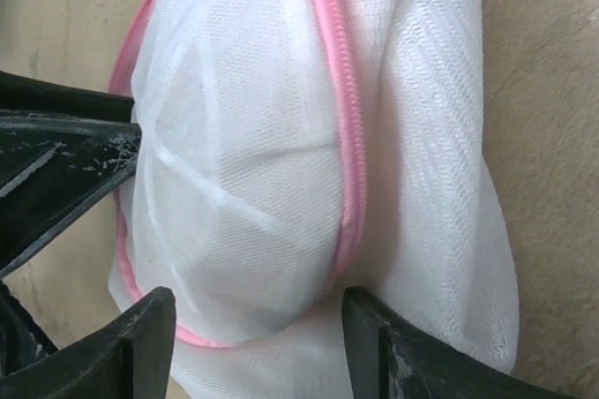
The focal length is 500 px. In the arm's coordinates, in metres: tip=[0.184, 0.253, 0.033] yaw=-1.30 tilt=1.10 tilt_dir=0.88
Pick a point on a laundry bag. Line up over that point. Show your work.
Laundry bag: pixel (307, 192)
Going straight down, the gripper lands at: (259, 296)
Offset right in the image ≈ 0.030 m
Offset up in the image ≈ 0.030 m
Image right, in the arm's axes = (cos(yaw), sin(yaw)) = (cos(-1.30), sin(-1.30)) = (0.267, -0.964)
Image up, in the arm's axes = (-sin(yaw), cos(yaw)) = (0.964, 0.267)
Move = offset right × image right + offset up × image up = 0.030 × (0.267, -0.964) + 0.030 × (0.964, 0.267) = (0.037, -0.021) m
New position = tip + move = (0.184, 0.253) + (0.037, -0.021) = (0.221, 0.232) m
Distance to move = √(0.037² + (-0.021)²) = 0.043 m
Lined up already (within 0.02 m)? 0.043 ≥ 0.02, so no
